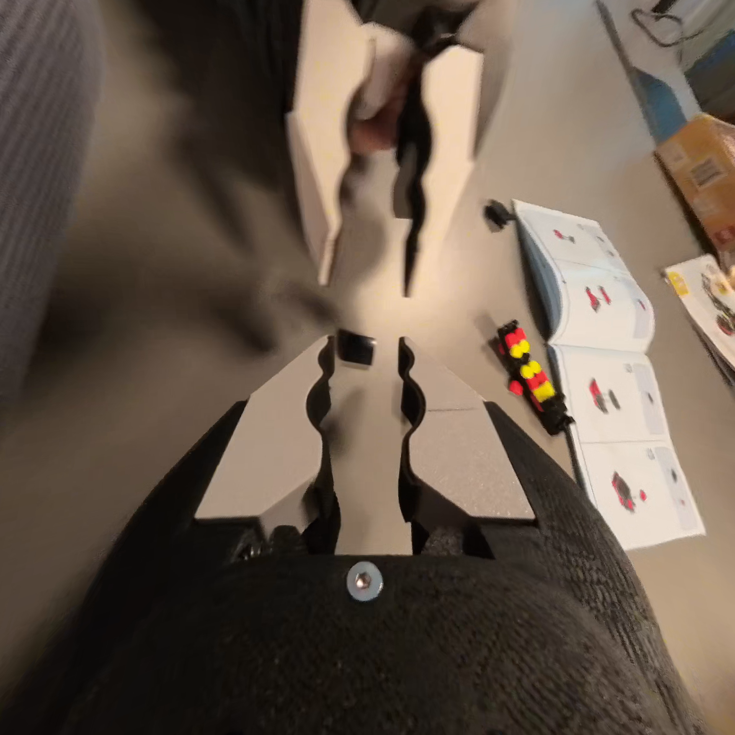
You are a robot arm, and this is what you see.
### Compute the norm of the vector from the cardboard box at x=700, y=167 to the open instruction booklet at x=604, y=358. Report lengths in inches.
Close to 12.5 in.

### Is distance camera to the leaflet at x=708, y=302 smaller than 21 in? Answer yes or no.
yes

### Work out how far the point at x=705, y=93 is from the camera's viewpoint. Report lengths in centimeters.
It's about 241.0 cm away.

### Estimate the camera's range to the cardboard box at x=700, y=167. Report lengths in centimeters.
Approximately 35.0 cm.

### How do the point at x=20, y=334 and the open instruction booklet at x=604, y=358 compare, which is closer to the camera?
The point at x=20, y=334 is closer.

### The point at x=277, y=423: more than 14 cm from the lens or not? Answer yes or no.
no

